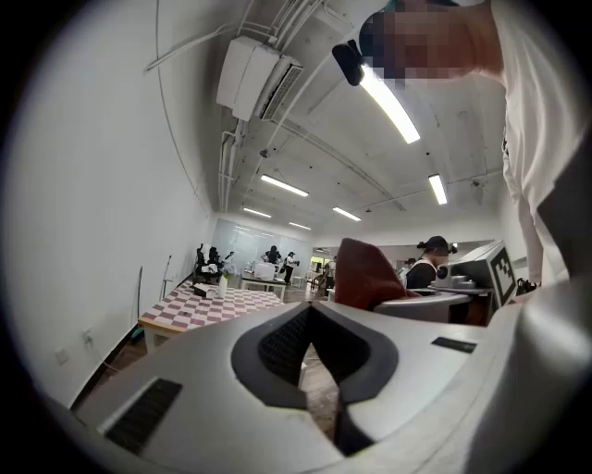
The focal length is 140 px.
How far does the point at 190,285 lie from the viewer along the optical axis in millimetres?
1046

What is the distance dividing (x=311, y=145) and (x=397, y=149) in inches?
65.30

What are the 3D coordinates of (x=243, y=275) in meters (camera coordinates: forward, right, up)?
(2.143, -0.985, -0.614)

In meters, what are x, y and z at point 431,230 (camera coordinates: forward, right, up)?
(3.476, 3.918, 0.210)

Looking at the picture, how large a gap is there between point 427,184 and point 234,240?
6.05m

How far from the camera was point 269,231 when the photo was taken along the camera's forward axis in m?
5.17

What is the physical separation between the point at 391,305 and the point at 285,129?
259.4 cm

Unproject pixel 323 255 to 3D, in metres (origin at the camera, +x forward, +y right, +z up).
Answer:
(5.282, 0.719, -0.693)

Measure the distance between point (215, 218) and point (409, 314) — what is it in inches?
222.22

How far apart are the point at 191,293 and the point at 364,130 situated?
3.08 meters

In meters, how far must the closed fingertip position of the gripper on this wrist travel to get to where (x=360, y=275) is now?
0.06

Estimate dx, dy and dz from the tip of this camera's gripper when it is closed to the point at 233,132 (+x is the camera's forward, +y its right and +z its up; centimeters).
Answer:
(147.0, -99.8, 152.3)

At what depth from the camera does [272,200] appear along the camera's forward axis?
522.9cm

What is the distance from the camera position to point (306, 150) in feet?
8.85

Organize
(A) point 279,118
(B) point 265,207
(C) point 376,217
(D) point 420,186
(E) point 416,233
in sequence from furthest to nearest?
(B) point 265,207 → (C) point 376,217 → (E) point 416,233 → (D) point 420,186 → (A) point 279,118

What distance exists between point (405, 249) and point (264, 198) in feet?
17.51

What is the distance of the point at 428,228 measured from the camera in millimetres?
3542

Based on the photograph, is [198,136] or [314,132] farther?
[314,132]

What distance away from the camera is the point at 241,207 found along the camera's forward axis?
16.422ft

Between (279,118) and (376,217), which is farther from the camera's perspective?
(376,217)

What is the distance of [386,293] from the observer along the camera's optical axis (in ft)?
0.41

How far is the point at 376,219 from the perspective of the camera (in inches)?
185.63

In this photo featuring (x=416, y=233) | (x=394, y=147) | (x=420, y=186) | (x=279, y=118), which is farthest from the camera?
(x=416, y=233)

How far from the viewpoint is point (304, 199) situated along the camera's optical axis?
16.042 feet

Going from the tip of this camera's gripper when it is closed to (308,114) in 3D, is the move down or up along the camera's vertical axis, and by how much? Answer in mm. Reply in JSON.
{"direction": "up", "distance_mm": 1949}

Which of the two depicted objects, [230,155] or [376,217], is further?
[376,217]

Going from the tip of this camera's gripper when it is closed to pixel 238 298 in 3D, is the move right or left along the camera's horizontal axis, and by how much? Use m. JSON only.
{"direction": "left", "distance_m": 0.597}
